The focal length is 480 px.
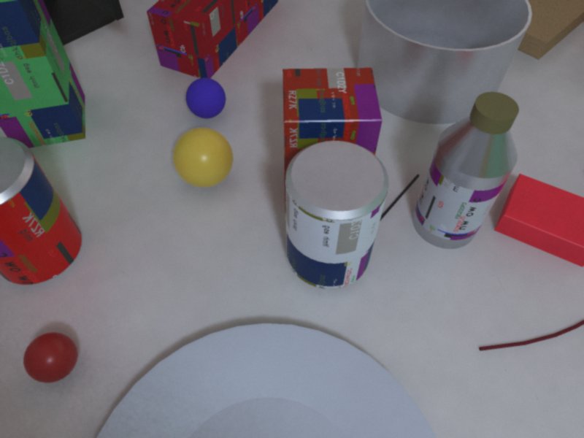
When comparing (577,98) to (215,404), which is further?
(577,98)

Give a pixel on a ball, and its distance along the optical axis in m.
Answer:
(203, 157), 0.435 m

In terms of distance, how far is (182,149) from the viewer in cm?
43.9

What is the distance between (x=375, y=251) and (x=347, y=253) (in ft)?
0.258

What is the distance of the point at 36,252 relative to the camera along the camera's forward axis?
1.255 ft

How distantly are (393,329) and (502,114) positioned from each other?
0.184 m

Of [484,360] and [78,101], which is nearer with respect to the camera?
[484,360]

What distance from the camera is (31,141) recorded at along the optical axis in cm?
50.1

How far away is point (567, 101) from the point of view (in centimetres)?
55.4

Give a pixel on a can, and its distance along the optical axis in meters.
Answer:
(333, 212), 0.325 meters

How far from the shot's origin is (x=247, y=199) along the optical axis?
1.540ft

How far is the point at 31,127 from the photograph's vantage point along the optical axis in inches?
19.19

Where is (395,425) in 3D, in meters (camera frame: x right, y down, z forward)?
(0.072, 0.144, 0.337)

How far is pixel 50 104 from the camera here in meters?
0.472

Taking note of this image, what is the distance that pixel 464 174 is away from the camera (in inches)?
14.16

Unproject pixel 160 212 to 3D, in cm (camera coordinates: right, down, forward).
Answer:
(-12.5, -0.7, 46.0)

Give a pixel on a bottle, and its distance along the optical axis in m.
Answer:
[467,173], 0.359 m

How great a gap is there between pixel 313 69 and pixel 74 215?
0.261 m

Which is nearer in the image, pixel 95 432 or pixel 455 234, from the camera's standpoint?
pixel 95 432

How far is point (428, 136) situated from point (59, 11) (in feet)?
1.654
